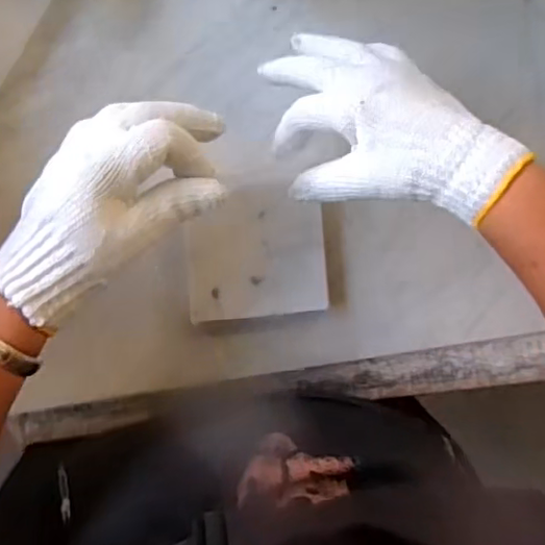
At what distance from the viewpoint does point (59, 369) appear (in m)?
0.475

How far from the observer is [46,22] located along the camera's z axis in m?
0.432

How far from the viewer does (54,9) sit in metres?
0.431

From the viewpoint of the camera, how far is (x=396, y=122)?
0.358m

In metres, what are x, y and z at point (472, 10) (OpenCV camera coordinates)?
(0.170, -0.223, 0.507)

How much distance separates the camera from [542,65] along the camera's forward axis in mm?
512

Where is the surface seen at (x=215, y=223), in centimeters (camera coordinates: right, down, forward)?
(-4.2, -3.9, 46.1)

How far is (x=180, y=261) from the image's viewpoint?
46.8 cm

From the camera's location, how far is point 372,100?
36.2 centimetres

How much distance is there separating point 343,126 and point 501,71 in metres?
0.217

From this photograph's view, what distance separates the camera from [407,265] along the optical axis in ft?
1.664

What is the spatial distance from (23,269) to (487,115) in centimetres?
38.7

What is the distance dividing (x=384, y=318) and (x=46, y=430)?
10.34 inches

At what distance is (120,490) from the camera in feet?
1.225

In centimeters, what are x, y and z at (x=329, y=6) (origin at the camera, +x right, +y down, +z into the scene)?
(4.7, -21.9, 48.6)
